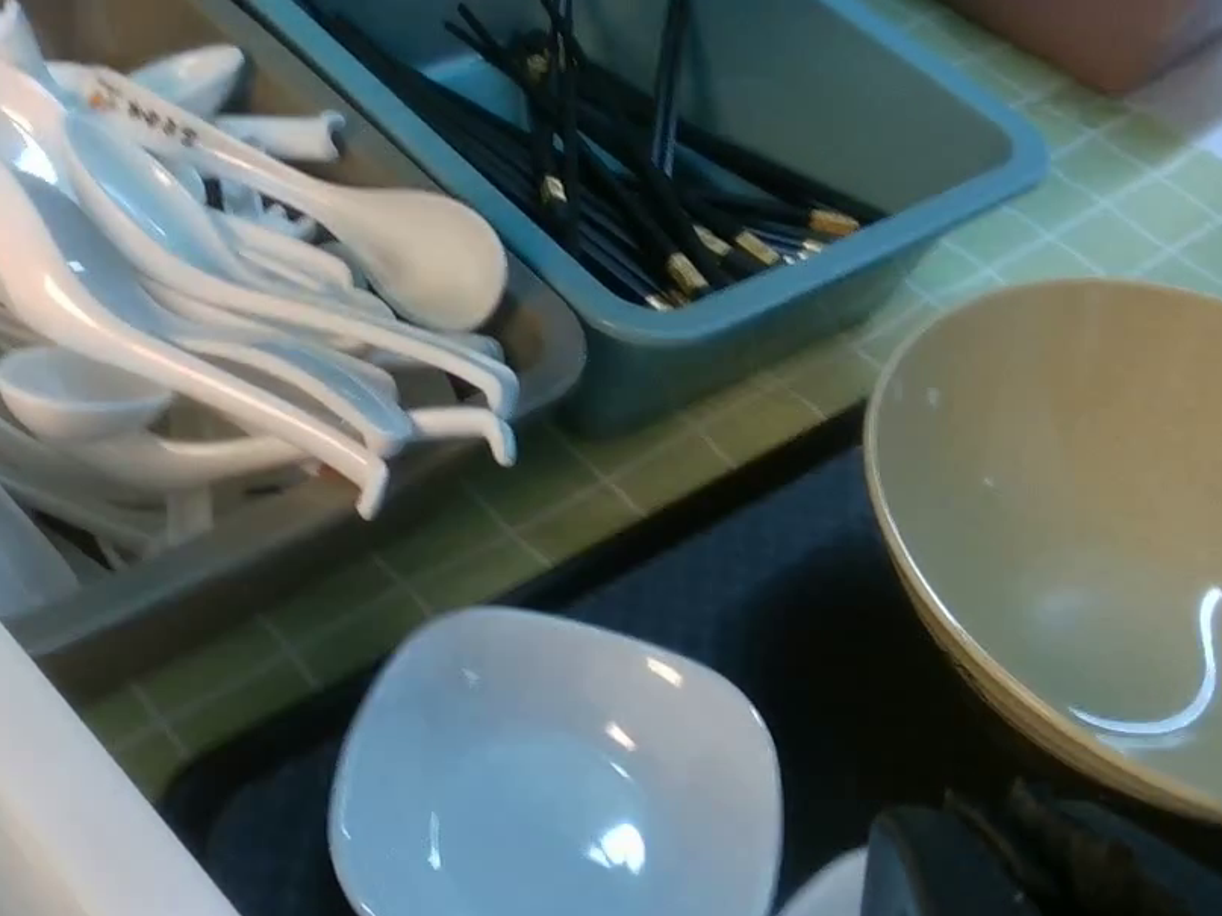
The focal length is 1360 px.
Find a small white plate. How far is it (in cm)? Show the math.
Location: (553, 812)
Opposite edges: (340, 757), (774, 882)
Apparent size = √((774 - 340)² + (882 - 757)²) = 452 px
Physical size ≈ 12.8 cm
Depth = focal length · physical size / apparent size = 1360 · 12.8 / 452 = 38.5 cm
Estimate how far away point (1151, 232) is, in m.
0.673
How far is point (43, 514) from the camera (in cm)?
44.1
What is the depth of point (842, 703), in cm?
46.4
